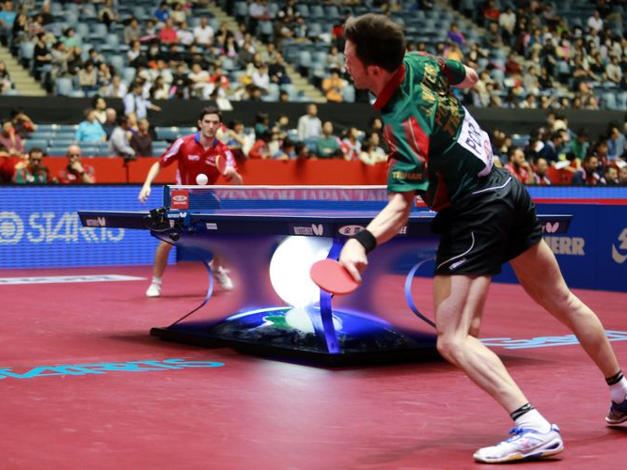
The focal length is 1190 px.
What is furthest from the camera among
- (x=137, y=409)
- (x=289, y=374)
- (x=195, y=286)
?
(x=195, y=286)

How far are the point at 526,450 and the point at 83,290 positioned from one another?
8337 mm

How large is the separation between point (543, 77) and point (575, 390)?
20868 millimetres

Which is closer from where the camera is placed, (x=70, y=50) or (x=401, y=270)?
(x=401, y=270)

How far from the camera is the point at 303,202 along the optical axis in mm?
9822

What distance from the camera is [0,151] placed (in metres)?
16.3

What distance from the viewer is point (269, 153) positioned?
60.0ft

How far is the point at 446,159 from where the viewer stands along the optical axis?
4.92 meters

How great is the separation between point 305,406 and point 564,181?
1487 centimetres

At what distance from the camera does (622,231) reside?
43.6 feet

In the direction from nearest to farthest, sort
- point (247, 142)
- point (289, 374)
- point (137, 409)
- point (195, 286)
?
1. point (137, 409)
2. point (289, 374)
3. point (195, 286)
4. point (247, 142)

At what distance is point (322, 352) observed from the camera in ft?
24.6

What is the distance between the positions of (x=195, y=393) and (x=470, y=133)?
2.32m

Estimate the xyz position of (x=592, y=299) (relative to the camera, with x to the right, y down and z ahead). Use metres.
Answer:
(2.88, 0.66, 12.22)

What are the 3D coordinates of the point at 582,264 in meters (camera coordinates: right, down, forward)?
(3.10, 0.34, 13.68)

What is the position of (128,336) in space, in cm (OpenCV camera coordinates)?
(-139, 76, 895)

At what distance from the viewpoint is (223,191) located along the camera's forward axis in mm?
9415

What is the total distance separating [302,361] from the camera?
761 cm

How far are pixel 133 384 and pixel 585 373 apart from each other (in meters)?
2.70

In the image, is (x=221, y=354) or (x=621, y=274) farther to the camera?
(x=621, y=274)

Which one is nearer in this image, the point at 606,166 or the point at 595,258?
the point at 595,258

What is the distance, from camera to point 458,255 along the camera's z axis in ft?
16.0

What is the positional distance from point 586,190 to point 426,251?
11358mm
